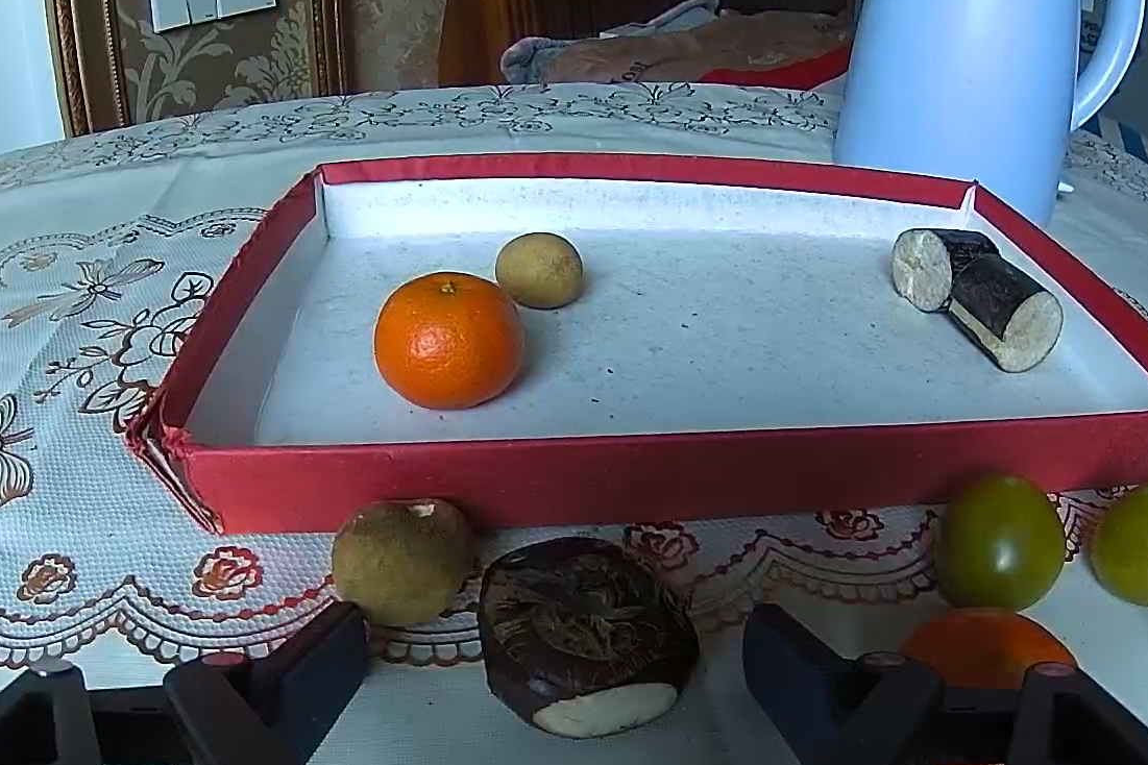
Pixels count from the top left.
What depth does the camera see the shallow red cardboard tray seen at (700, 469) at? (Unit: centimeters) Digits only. 18.3
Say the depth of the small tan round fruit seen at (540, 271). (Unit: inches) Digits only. 10.5
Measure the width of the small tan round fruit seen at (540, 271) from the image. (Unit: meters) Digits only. 0.031
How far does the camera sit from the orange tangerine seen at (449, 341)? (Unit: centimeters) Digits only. 21.2
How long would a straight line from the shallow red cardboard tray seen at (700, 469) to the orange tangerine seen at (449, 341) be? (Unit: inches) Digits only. 3.0
